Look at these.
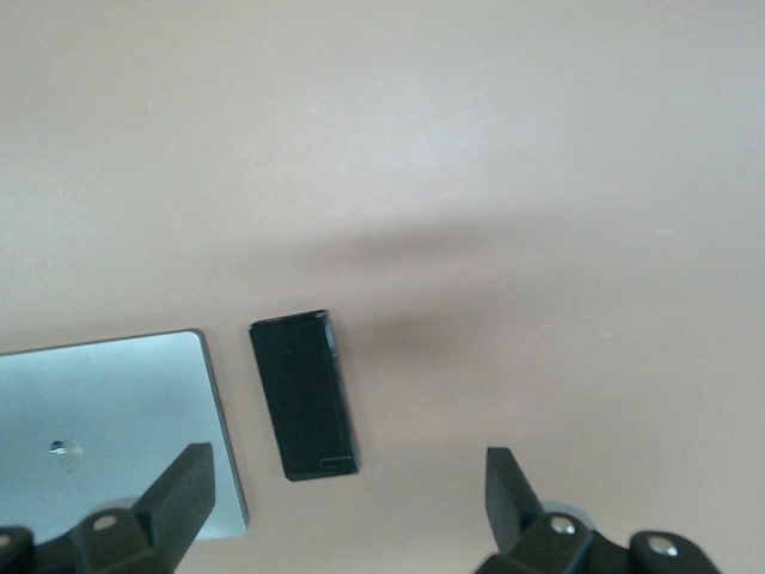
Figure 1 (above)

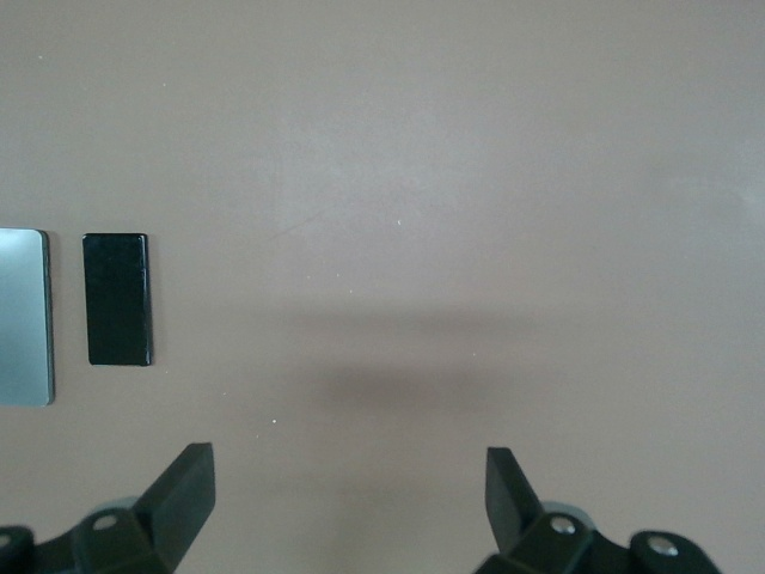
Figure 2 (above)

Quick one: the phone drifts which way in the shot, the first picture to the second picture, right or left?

Left.

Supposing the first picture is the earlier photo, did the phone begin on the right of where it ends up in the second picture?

Yes.

